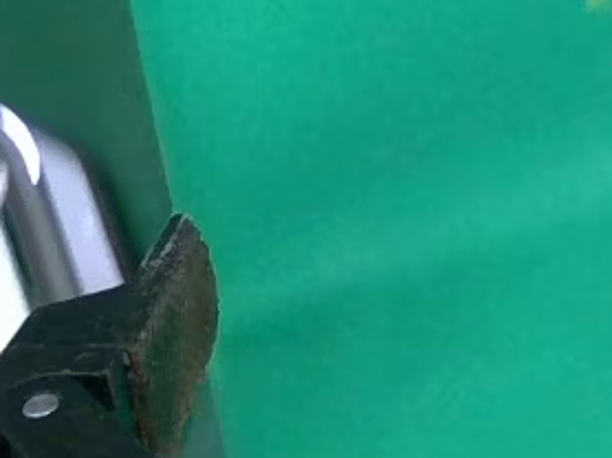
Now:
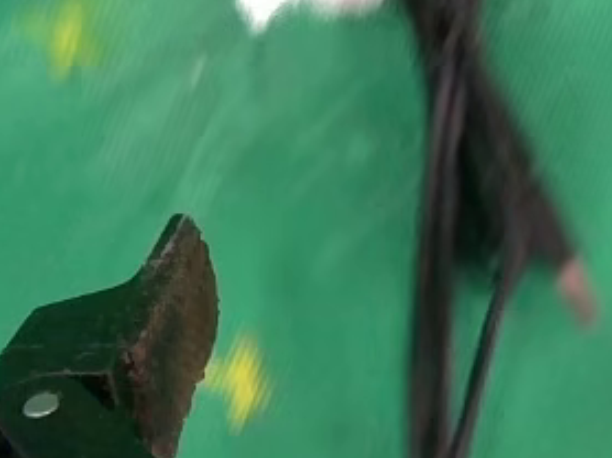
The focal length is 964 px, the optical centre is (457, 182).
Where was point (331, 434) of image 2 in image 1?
out of view
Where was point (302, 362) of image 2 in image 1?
out of view
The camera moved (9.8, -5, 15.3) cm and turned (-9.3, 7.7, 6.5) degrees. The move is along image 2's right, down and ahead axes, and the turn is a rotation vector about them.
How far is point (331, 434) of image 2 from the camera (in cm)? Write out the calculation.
In image 1: out of view, so can't triangulate
Depth ≈ 19.2 cm
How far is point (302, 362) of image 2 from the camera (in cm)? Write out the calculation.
In image 1: out of view, so can't triangulate
Depth ≈ 19.1 cm
